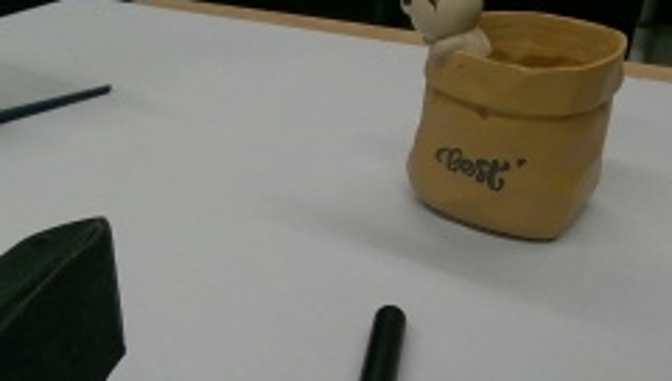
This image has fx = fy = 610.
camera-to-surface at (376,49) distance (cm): 49.5
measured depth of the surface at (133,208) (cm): 29.8
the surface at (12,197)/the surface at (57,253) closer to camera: surface at (57,253)
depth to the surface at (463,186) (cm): 25.3
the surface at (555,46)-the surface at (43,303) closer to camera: surface at (43,303)
